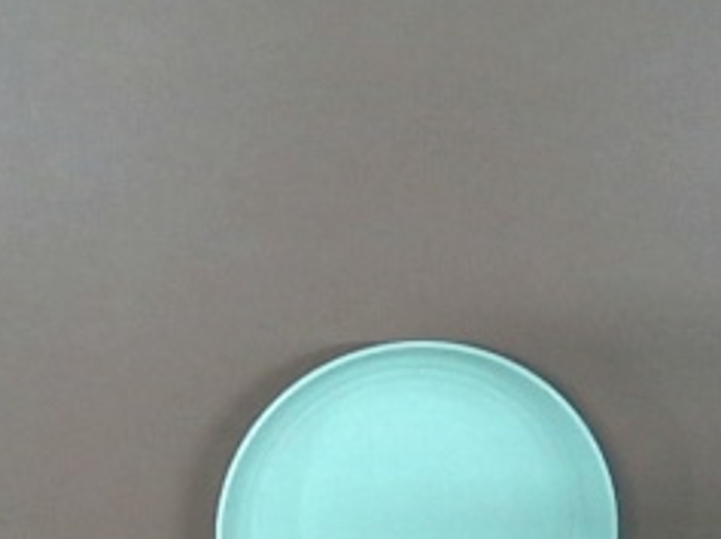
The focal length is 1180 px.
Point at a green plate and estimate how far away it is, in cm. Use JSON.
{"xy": [415, 510], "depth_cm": 60.2}
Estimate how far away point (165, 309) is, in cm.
58.3
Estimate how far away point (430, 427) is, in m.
0.594
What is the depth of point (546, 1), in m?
0.559
